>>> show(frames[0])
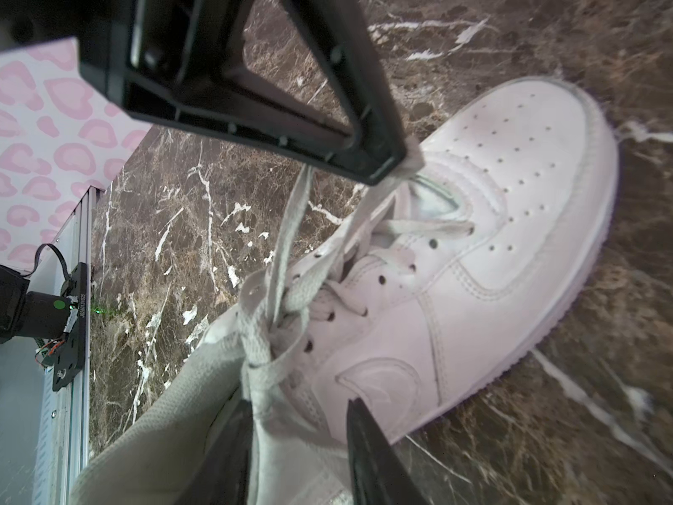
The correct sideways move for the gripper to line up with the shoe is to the right.
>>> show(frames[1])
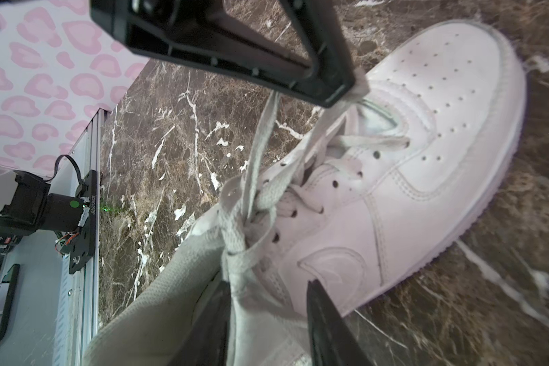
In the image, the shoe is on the right.
